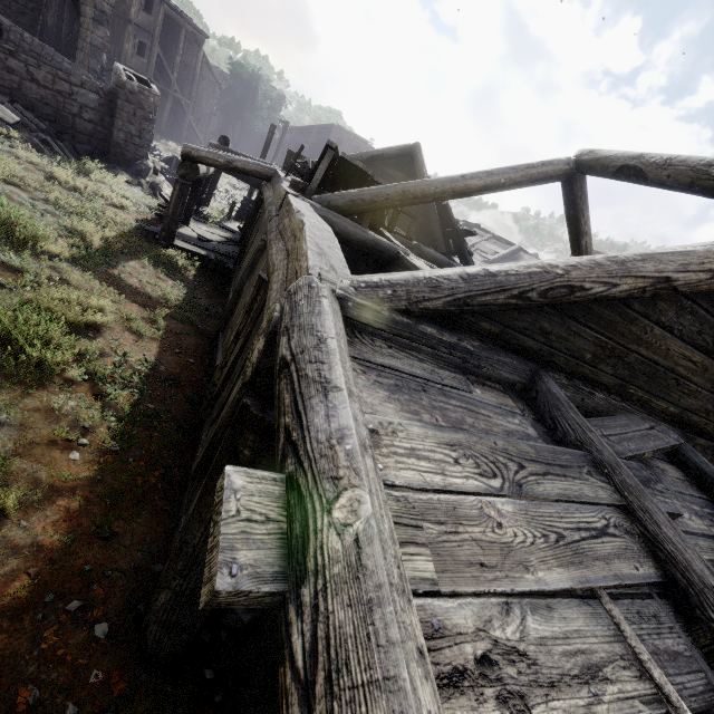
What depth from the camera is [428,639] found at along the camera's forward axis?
1165 mm

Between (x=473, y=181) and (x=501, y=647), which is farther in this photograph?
(x=473, y=181)

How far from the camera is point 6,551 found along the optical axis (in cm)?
315

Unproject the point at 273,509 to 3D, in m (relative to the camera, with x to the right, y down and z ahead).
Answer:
(-0.30, 0.54, 1.27)

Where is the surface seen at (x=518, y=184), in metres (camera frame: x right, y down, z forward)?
(3.13, -3.34, 6.92)

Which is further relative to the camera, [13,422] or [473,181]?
[473,181]

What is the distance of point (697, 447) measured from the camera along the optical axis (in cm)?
461

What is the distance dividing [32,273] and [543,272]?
7453 millimetres

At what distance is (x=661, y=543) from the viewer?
2.10 metres

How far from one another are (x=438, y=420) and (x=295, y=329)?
102cm

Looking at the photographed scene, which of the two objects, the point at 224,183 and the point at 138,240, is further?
the point at 224,183

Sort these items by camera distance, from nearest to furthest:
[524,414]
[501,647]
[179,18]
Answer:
[501,647], [524,414], [179,18]

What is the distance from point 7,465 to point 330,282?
3930 millimetres

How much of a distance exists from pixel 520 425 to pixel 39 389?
5.37 m

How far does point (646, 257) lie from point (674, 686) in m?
2.73

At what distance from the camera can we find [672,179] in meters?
5.07

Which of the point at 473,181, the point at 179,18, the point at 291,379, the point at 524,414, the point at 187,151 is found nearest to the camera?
the point at 291,379

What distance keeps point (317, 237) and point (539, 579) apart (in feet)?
10.1

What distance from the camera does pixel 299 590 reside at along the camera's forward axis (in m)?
1.07

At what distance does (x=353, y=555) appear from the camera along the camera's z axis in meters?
1.09

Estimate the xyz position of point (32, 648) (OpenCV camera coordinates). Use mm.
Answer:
(-2601, 2341, 2865)

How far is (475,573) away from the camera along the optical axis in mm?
1436

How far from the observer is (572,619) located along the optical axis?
1520mm
